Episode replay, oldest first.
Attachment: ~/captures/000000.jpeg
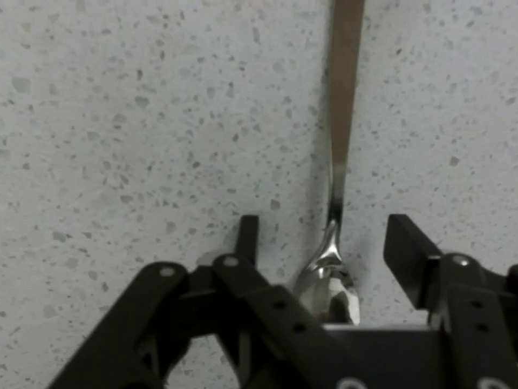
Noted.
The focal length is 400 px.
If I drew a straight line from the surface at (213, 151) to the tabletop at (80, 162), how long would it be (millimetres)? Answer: 48 millimeters
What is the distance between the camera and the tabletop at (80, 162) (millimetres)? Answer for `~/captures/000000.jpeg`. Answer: 142 millimeters
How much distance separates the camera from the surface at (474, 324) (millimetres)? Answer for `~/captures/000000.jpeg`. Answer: 89 millimeters
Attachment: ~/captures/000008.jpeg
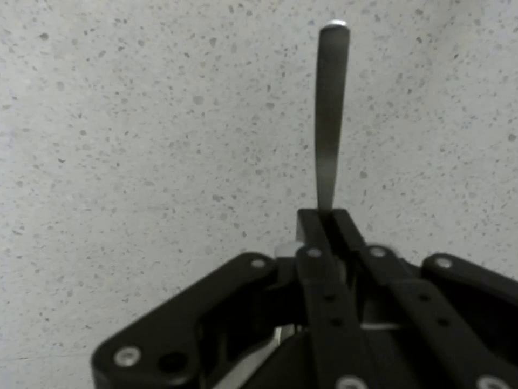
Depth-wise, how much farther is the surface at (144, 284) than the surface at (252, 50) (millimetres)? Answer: 37 millimeters
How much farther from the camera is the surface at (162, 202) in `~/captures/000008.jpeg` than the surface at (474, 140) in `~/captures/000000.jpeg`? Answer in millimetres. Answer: 51 millimeters
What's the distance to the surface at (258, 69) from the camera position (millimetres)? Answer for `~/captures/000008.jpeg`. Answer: 208 millimeters
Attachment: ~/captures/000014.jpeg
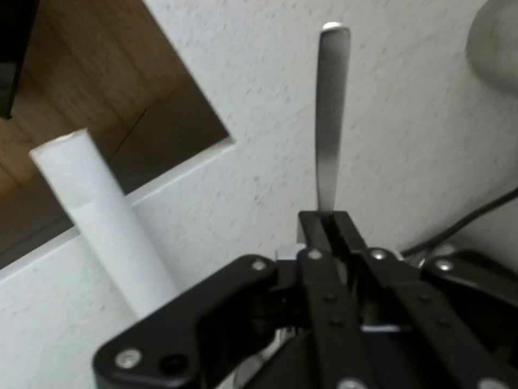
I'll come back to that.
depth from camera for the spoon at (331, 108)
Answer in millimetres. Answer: 184 millimeters
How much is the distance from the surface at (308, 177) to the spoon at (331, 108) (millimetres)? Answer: 164 millimeters
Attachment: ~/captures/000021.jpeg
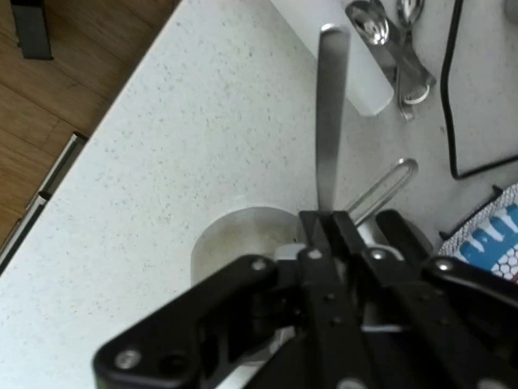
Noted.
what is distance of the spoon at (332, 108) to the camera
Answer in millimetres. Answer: 184 millimeters
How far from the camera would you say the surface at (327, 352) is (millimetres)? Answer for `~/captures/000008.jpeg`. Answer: 77 millimeters
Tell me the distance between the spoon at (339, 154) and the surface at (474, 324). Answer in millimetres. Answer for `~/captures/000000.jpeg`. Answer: 87 millimeters
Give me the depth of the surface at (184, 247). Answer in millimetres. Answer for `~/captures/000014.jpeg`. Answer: 366 millimeters
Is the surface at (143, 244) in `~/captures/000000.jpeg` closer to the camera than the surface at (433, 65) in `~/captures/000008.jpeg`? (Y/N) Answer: Y
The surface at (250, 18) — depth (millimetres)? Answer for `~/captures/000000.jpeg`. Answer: 139 millimeters
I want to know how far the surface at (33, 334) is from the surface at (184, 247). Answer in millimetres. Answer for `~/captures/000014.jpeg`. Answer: 187 millimeters
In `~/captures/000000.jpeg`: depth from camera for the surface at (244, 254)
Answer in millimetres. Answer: 129 millimeters
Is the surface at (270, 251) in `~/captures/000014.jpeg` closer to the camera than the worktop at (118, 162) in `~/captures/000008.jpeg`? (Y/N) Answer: N
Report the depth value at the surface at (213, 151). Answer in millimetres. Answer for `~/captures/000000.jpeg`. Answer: 151 millimeters
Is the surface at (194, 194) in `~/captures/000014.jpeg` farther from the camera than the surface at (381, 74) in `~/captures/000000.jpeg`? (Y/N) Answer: Y
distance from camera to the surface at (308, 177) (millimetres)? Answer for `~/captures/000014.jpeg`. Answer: 345 millimeters
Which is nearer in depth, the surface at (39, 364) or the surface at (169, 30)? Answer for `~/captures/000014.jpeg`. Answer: The surface at (169, 30)
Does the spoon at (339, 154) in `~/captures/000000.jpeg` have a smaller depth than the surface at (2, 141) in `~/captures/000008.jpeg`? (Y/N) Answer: Y
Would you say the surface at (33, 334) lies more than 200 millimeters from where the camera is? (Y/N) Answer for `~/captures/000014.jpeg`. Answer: Y
